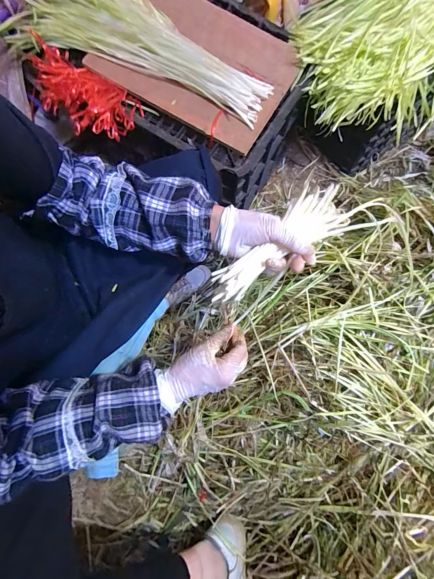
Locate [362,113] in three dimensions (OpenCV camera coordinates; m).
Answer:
(0.329, -0.393, 0.591)

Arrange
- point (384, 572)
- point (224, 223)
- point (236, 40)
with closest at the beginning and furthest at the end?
point (224, 223) < point (384, 572) < point (236, 40)

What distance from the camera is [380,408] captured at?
0.495 metres

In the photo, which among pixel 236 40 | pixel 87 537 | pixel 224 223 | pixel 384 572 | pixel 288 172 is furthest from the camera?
pixel 288 172

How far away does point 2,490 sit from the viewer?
312 millimetres

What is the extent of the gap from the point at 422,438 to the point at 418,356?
203 mm

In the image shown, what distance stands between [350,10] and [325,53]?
5.39 inches

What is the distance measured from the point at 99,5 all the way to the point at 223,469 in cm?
98.0

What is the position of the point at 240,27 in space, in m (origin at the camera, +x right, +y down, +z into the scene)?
(0.054, -0.571, 0.594)

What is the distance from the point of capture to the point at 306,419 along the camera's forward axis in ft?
1.684

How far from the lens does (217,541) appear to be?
566 millimetres

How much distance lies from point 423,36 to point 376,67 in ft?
0.365

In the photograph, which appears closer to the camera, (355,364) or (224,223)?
(224,223)

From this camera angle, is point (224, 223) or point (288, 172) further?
point (288, 172)

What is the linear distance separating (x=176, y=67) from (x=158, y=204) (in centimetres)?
38.5

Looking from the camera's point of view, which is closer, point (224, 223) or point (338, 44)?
point (224, 223)

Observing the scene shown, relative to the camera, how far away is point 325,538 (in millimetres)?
536

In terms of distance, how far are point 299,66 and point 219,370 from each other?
0.643 metres

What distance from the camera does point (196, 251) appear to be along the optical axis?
366 mm

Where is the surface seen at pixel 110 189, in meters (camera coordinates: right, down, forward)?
(-0.133, -0.128, 0.361)

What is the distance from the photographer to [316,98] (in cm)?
63.0

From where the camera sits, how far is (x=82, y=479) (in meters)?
0.690

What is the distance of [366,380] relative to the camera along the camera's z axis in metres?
0.502
